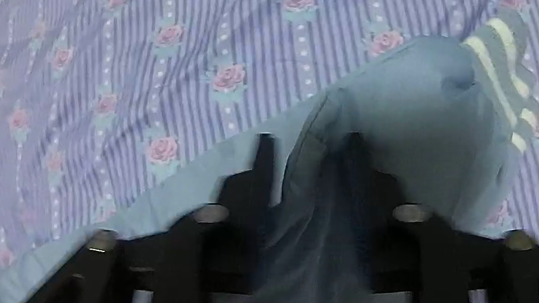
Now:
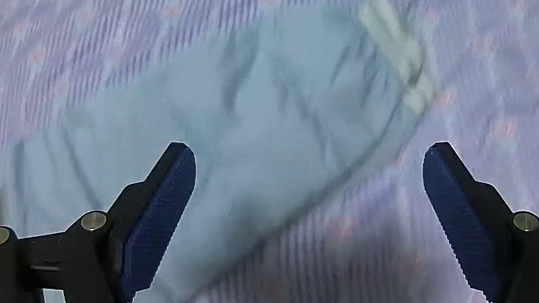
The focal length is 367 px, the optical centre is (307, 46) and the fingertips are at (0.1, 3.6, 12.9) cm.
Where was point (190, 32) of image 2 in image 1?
[195, 64]
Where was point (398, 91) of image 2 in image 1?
[503, 125]
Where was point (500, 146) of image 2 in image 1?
out of view
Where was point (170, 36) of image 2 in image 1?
[170, 72]
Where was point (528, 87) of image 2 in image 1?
out of view
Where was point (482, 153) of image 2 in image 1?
out of view
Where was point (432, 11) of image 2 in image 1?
out of view
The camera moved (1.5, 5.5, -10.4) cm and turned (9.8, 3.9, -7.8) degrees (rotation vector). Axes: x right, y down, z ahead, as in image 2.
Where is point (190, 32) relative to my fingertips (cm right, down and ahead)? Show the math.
Match in image 1: (195, 64)
Lens distortion: small
Without the rotation = (195, 64) rotated by (-9.8, -3.9, 7.8) degrees = (159, 111)
Disparity in y = 111 - 32 = 79 px
Pixels from centre = 111 - 46 = 65 px
Depth = (focal length * move down - pixels from centre * move ahead) / disparity = (367 * 5.5 - 65 * (-10.4)) / 79 = (2018.5 - (-676)) / 79 = 2694.5 / 79 = 34.1 cm
Right of the camera ≈ -11.3 cm
Down from the camera ≈ -1.3 cm
Offset = (right, down, depth) - fingertips = (-11.3, -1.3, 34.1) - (0.1, 3.6, 12.9) = (-11.4, -4.9, 21.2) cm
Between the fingers? no
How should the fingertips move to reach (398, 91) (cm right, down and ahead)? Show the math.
Match in image 1: (503, 125)
Lens distortion: large, but it has little effect on this depth
Without the rotation = (503, 125) rotated by (-9.8, -3.9, 7.8) degrees = (465, 215)
Disparity in y = 215 - 91 = 124 px
Pixels from centre = 215 - 46 = 169 px
Depth = (focal length * move down - pixels from centre * move ahead) / disparity = (367 * 5.5 - 169 * (-10.4)) / 124 = (2018.5 - (-1757.6)) / 124 = 3776.1 / 124 = 30.5 cm
Right of the camera ≈ 7.8 cm
Down from the camera ≈ 3.8 cm
Offset = (right, down, depth) - fingertips = (7.8, 3.8, 30.5) - (0.1, 3.6, 12.9) = (7.7, 0.2, 17.6) cm
Between the fingers? no
